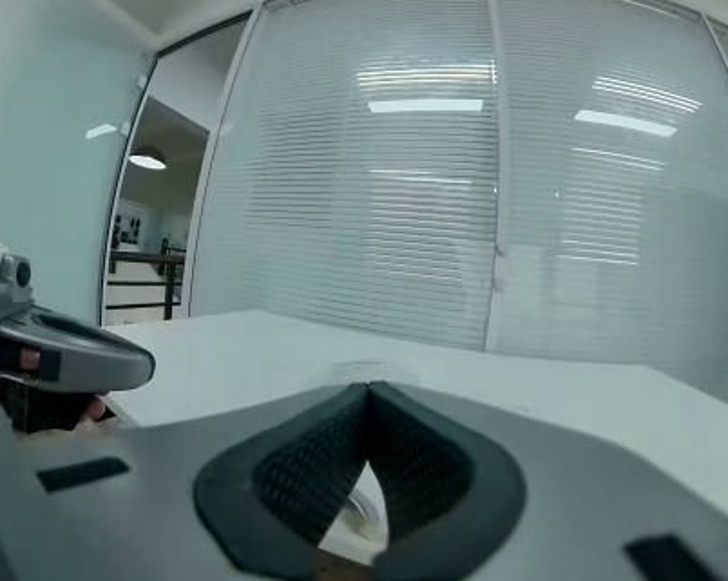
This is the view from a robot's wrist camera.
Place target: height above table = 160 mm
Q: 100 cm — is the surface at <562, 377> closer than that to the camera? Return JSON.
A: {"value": true}
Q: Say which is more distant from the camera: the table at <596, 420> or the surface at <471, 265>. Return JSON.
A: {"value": "surface at <471, 265>"}
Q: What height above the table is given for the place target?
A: 160 mm
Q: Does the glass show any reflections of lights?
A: Yes, bright light reflections.
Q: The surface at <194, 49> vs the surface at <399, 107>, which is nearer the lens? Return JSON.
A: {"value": "surface at <399, 107>"}
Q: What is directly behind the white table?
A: A glass partition with horizontal blinds is behind the white table.
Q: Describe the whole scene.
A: A gripper with dark textured fingertips is held over a white table in an indoor room, and another grey device is at the left edge. Beyond the table are glass panels with blinds, and an opening on the left shows a railing and a hanging lamp.
